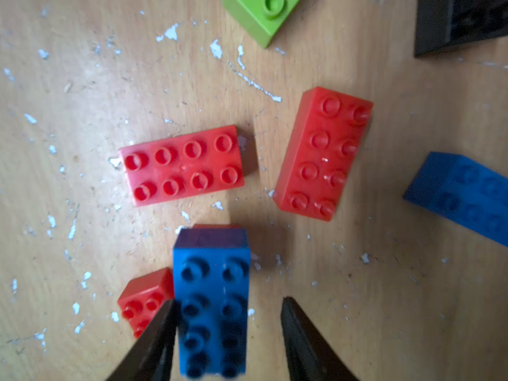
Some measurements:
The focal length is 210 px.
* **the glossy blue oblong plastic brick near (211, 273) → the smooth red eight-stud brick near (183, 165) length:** 5.4 cm.
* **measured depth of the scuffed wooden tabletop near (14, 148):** 13.1 cm.
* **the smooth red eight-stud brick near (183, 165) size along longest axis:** 6.2 cm.
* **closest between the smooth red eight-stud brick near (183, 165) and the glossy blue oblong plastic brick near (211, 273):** The glossy blue oblong plastic brick.
